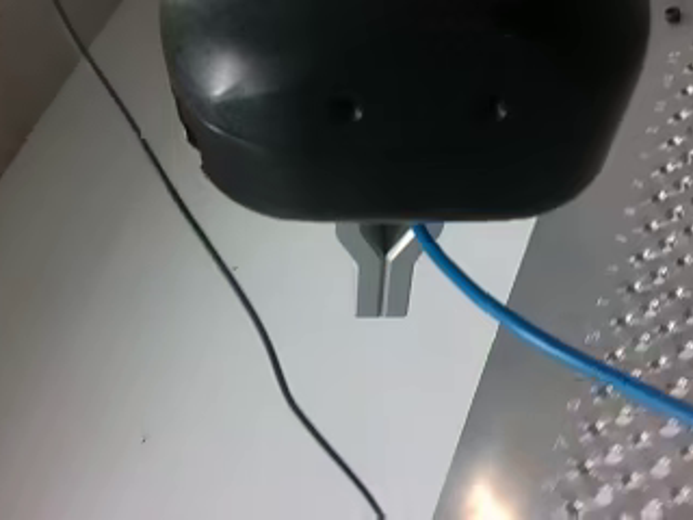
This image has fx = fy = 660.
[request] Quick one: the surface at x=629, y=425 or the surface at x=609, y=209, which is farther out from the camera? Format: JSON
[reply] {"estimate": "surface at x=609, y=209"}
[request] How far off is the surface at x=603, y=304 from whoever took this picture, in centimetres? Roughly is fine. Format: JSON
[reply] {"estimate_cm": 35}
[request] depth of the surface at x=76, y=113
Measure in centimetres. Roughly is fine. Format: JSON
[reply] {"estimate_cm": 222}
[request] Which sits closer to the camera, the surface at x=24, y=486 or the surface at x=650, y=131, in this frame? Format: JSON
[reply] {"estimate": "surface at x=650, y=131"}
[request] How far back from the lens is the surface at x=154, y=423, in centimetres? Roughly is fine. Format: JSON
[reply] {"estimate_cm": 133}
